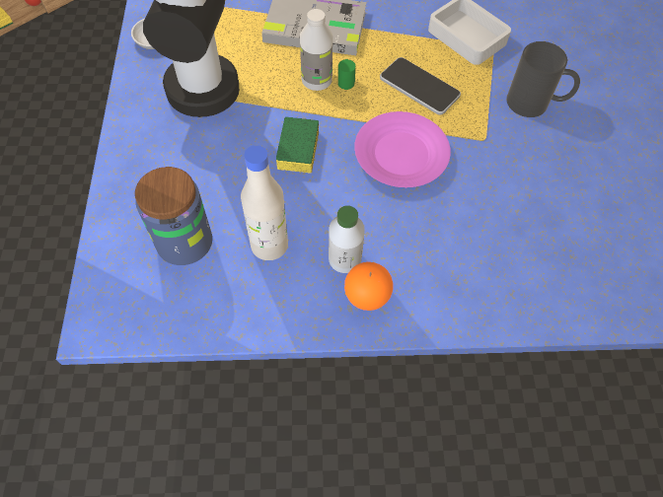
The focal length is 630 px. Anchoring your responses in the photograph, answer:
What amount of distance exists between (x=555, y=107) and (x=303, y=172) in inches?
19.42

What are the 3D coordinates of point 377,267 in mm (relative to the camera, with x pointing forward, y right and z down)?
(921, 68, 28)

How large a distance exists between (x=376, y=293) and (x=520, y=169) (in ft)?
1.26

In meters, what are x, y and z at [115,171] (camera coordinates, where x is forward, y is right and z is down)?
(1.080, -0.366, -0.132)

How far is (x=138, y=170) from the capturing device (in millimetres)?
1081

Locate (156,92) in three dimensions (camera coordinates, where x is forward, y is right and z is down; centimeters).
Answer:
(116.9, -32.2, -28.8)

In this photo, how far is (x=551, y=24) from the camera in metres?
1.27

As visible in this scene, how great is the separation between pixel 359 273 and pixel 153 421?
933mm

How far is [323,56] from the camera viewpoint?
1.10m

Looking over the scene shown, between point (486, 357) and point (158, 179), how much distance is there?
111.0cm

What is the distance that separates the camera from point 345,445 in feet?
5.16

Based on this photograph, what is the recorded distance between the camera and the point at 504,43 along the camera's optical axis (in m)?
1.23

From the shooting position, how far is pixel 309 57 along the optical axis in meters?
1.11

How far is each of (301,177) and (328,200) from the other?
0.213 ft

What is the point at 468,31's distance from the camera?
4.112ft

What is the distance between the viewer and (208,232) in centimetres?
97.6

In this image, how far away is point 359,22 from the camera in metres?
1.23

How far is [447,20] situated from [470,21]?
0.05m
